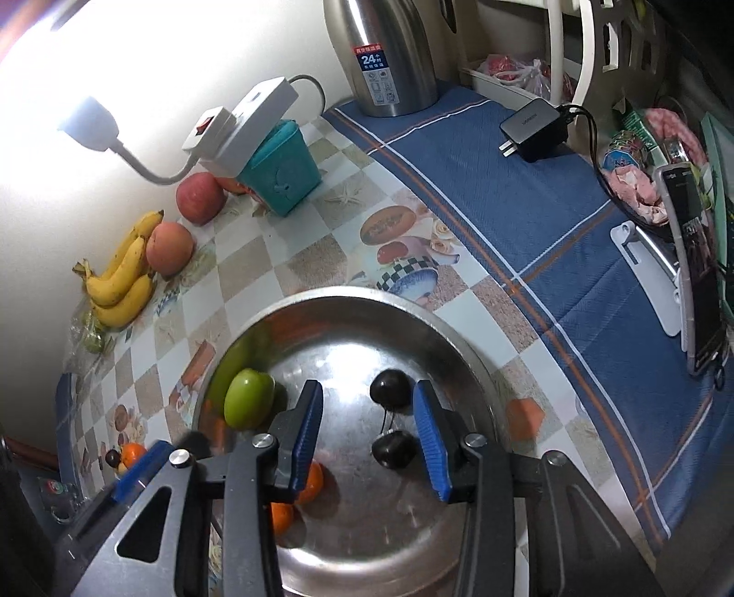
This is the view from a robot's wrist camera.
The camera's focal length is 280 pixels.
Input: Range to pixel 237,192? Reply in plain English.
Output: The z-distance from the camera to pixel 237,192 is 0.340 m.
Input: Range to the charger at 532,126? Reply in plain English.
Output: The z-distance from the camera to the charger at 532,126 is 0.196 m.
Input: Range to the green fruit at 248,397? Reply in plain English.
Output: The z-distance from the camera to the green fruit at 248,397 is 0.187 m.
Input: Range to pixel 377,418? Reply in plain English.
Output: The z-distance from the camera to pixel 377,418 is 0.188 m.
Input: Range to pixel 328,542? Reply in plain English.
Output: The z-distance from the camera to pixel 328,542 is 0.160 m.
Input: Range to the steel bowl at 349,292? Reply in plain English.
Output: The z-distance from the camera to the steel bowl at 349,292 is 0.191 m.
